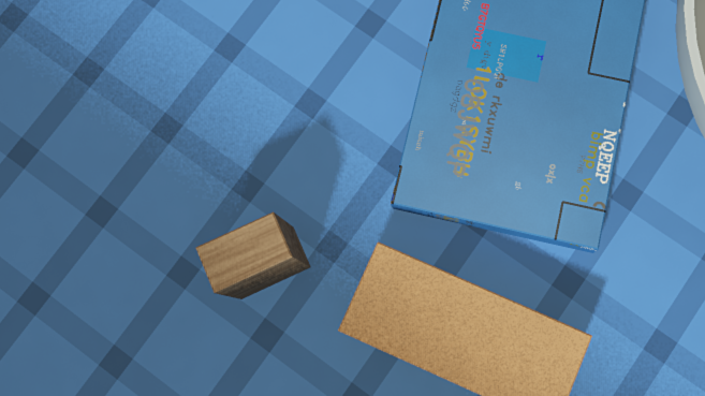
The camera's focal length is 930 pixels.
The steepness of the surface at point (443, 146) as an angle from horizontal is 0°.
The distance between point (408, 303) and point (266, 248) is 0.08 m.
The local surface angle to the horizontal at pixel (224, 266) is 0°.
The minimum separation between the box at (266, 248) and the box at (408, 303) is 0.03 m.
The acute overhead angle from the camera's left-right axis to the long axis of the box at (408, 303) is 25°.
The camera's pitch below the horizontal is 79°.
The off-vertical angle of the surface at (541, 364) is 90°.
